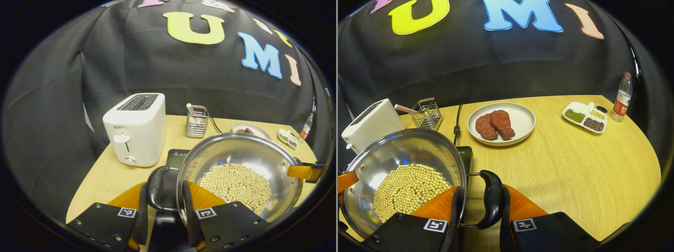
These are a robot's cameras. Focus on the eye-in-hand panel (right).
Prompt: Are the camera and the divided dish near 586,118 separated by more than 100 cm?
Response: No.

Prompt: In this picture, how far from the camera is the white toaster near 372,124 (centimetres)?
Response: 22.0

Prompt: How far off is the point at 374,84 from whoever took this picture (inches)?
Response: 14.7

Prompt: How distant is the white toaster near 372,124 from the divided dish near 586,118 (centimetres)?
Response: 68.3

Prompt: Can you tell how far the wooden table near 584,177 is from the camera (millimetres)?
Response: 239

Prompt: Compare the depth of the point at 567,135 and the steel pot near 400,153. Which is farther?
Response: point at 567,135

